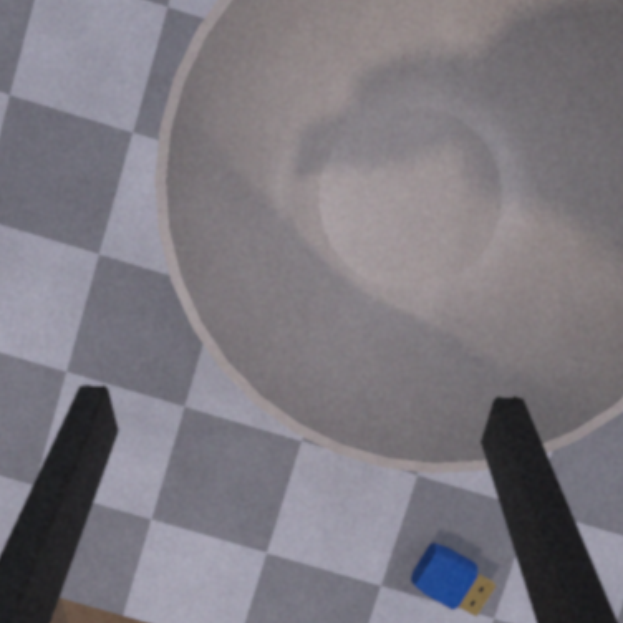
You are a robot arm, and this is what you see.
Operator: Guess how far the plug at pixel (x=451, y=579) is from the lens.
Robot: 21.5 cm.
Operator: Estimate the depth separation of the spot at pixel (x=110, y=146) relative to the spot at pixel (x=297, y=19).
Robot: 2.9 cm.
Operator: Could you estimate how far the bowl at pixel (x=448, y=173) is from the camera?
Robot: 19.7 cm.
